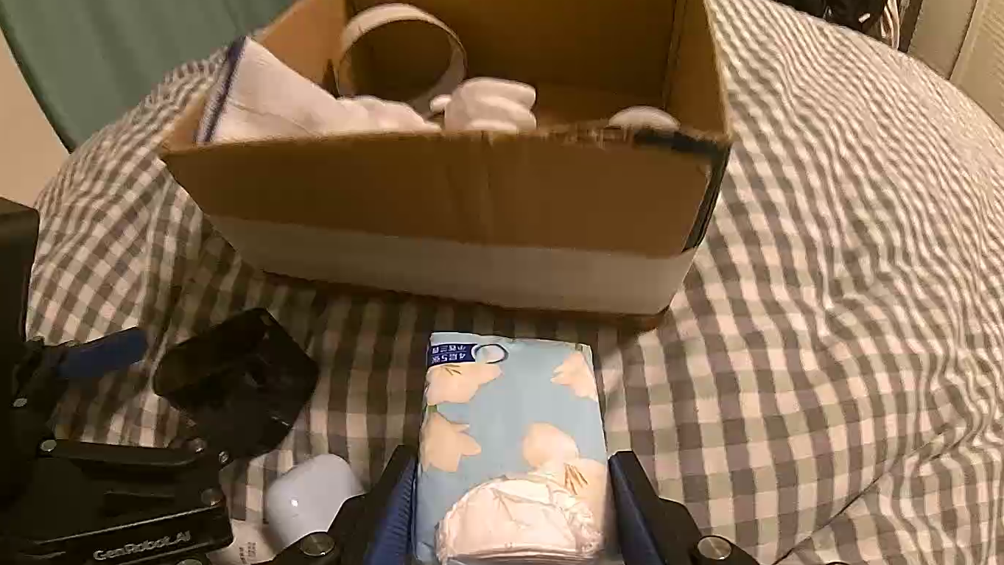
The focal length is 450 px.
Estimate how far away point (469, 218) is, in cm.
15.4
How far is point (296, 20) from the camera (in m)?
0.193
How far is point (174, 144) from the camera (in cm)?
13.8
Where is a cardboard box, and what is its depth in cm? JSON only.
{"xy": [580, 213], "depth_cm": 14.4}
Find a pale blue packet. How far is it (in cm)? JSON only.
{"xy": [514, 503], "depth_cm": 9.8}
